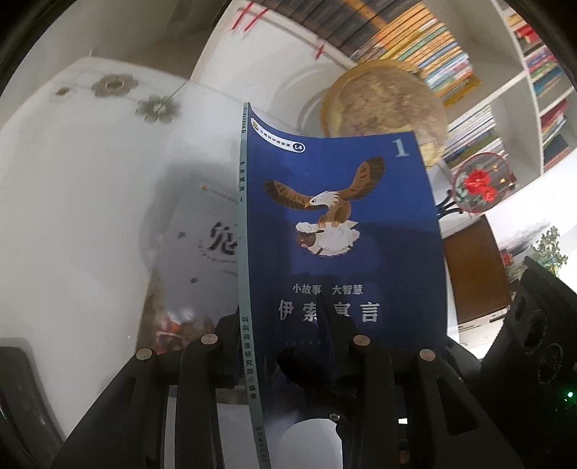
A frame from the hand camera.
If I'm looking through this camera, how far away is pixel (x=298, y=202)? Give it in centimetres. approx. 15.8 centimetres
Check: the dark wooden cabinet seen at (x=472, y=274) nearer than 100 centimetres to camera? yes
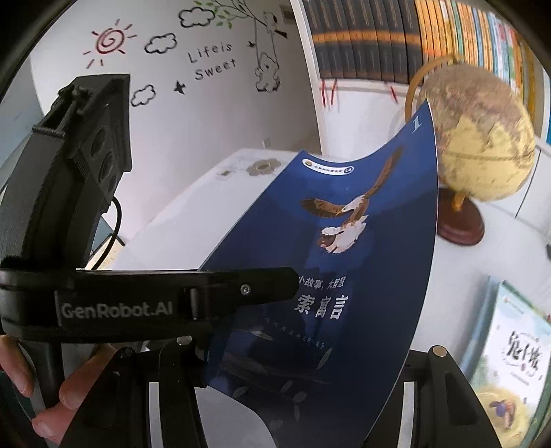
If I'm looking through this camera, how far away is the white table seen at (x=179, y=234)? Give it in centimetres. approx. 39.1 centimetres
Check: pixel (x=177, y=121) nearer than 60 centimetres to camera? no
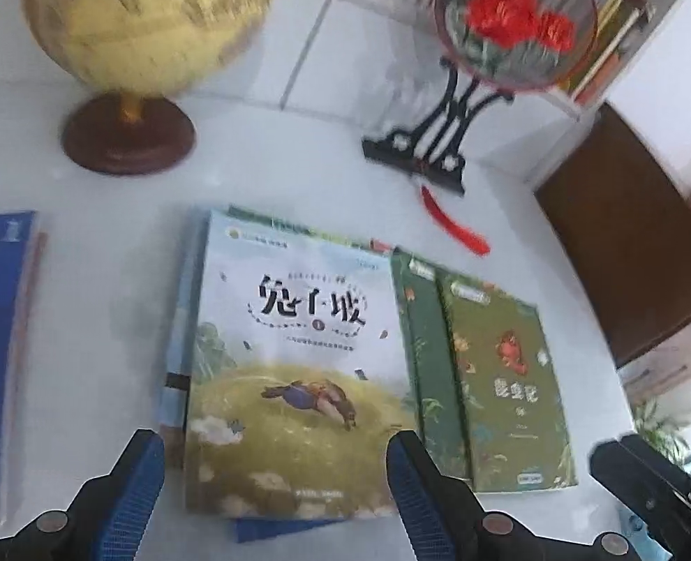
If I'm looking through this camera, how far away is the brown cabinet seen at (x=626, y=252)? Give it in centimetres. approx. 58.6 centimetres
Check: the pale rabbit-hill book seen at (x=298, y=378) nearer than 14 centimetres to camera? no
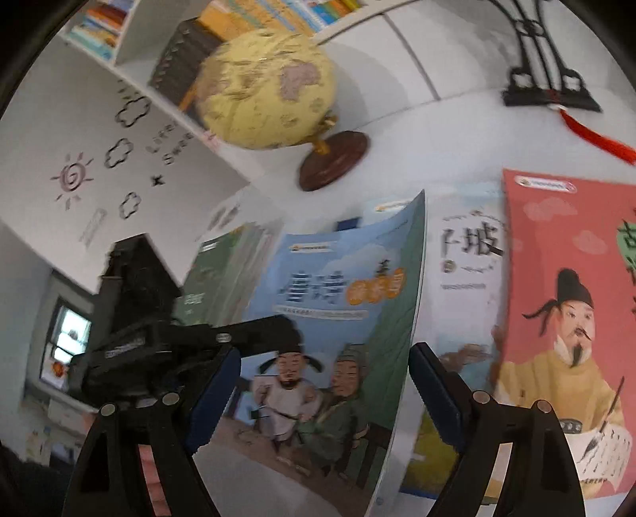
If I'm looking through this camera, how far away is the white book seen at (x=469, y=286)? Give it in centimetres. approx. 13.6 centimetres
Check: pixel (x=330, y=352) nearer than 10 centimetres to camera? no
